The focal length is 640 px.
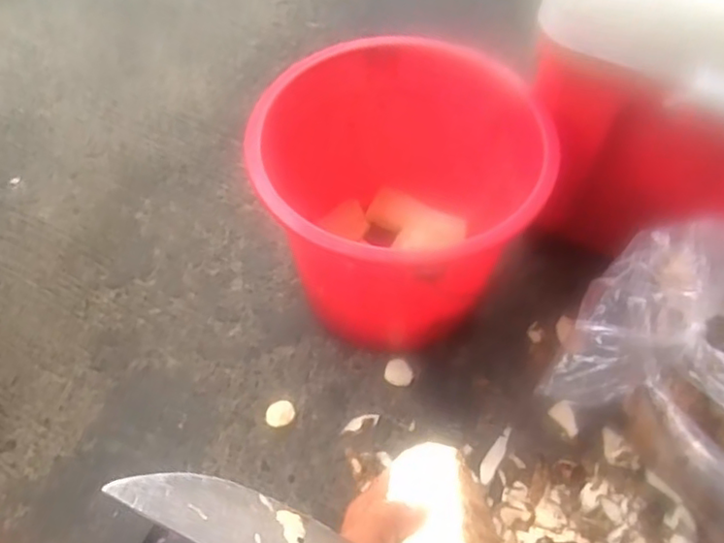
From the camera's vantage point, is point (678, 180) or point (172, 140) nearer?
point (678, 180)

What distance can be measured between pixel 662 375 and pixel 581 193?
24.7 cm

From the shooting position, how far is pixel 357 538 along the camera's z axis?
0.300m

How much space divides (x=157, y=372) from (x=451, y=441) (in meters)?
0.378

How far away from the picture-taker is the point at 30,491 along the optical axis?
2.430 feet

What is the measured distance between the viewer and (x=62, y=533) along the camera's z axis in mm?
715

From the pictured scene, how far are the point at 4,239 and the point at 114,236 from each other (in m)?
0.158

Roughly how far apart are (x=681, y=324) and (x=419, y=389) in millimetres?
312

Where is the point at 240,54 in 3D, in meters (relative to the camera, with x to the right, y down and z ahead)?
(-0.212, -0.377, 1.115)

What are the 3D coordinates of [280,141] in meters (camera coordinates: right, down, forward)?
(-0.097, -0.157, 0.769)

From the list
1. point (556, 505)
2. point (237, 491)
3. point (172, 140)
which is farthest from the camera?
point (172, 140)

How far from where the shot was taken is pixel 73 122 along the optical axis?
40.69 inches

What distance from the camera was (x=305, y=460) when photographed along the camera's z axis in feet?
2.499

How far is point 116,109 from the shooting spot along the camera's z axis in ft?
3.447

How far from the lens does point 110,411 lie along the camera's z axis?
0.788 m

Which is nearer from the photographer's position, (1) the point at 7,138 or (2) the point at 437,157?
(2) the point at 437,157

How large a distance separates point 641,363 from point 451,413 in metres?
0.236

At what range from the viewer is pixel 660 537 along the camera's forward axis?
0.690 m

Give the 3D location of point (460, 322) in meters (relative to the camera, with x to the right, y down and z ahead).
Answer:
(0.131, 0.068, 0.852)

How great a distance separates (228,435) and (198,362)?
0.351ft

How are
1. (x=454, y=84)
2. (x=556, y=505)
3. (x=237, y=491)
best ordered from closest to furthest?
(x=237, y=491) → (x=556, y=505) → (x=454, y=84)

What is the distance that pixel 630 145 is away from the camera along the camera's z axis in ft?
2.403

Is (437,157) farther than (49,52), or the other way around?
(49,52)
